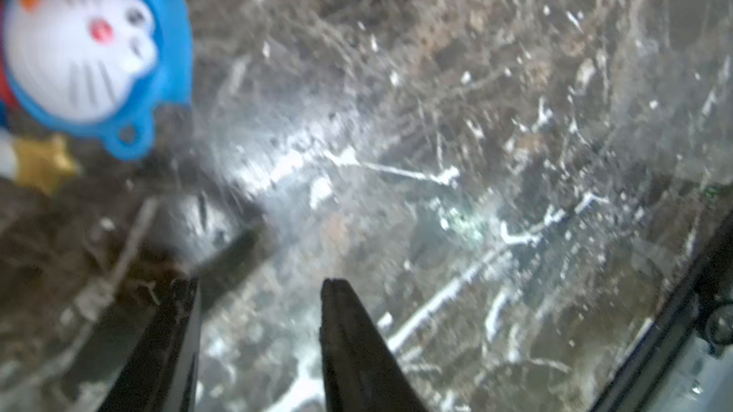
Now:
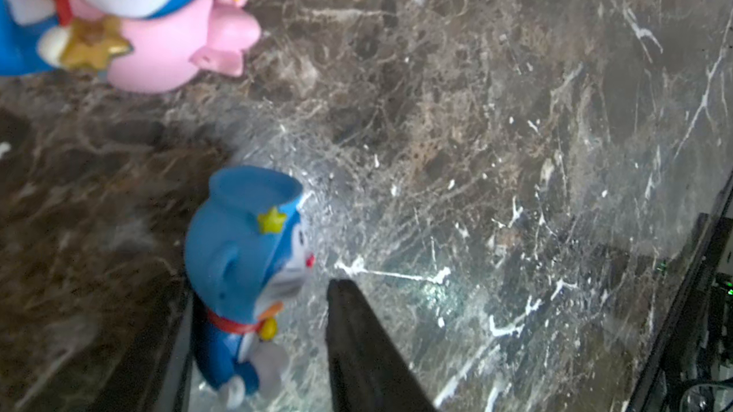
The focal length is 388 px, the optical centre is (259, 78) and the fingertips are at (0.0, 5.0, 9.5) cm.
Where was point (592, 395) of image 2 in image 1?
[612, 310]
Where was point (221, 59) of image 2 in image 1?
out of view
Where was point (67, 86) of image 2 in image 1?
out of view
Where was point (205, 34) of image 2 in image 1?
out of view
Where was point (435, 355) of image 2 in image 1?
[435, 256]
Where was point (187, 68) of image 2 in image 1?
out of view
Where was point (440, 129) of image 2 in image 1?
[456, 13]
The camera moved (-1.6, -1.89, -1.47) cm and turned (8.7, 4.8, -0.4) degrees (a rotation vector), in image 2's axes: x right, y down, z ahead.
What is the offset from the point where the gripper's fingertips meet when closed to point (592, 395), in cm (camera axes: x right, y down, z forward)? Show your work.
Same point in image 1: (612, 310)
Lens distortion: small, but non-square pixels can throw off triangulation
Estimated depth ≈ 22.9 cm
Right of the camera ≈ 19.8 cm
Down from the camera ≈ 17.6 cm
From the fingertips = (right, down, depth) − fingertips = (19.8, 17.6, 22.9) − (0.0, 5.0, 9.5) = (19.8, 12.6, 13.4) cm
Between the fingers? no
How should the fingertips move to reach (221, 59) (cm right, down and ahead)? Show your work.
Same point in image 1: out of view, so can't triangulate
Estimated depth ≈ 7.6 cm
Right of the camera = (x − centre x) × depth / focal length = (221 − 259) × 7.6 / 388 = -0.7 cm
Down from the camera = (y − centre y) × depth / focal length = (59 − 78) × 7.6 / 388 = -0.4 cm
From the fingertips = (right, down, depth) − fingertips = (-0.7, -0.4, 7.6) − (0.0, 5.0, 9.5) = (-0.7, -5.4, -1.9) cm
Between the fingers? no
